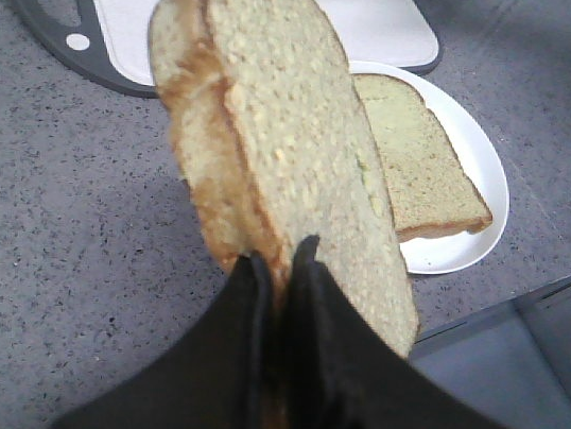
How far from the camera would you say the spot at <172, 264> is in millimetres? Return JSON. Answer: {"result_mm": 309}
closer to camera: the spot at <35, 44> or the spot at <267, 367>? Return JSON. Answer: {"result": "spot at <267, 367>"}
At what distance from the camera does the spot at <401, 422> appear in millimetres? Return JSON. Answer: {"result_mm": 62}
What's the distance from my viewpoint to the spot at <37, 78> in millimetres? Return JSON. Answer: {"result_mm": 340}
Which sits closer to the camera, the spot at <153, 383> or the spot at <376, 129>, in this frame? Return JSON. Answer: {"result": "spot at <153, 383>"}
So how far is the spot at <267, 367> from the spot at <172, 264> in millimetres? Return JSON. Answer: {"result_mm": 208}
